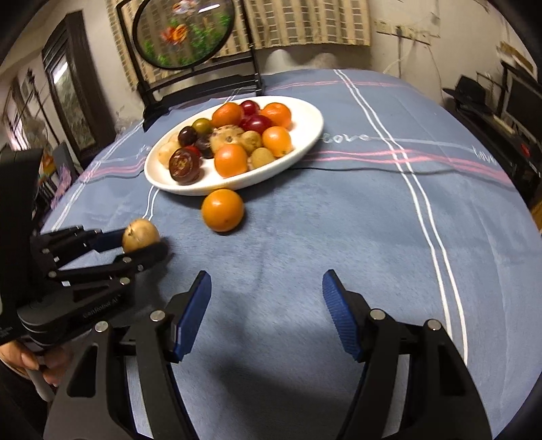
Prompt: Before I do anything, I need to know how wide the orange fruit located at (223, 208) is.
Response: 38 mm.

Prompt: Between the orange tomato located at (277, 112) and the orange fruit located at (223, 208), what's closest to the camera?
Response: The orange fruit.

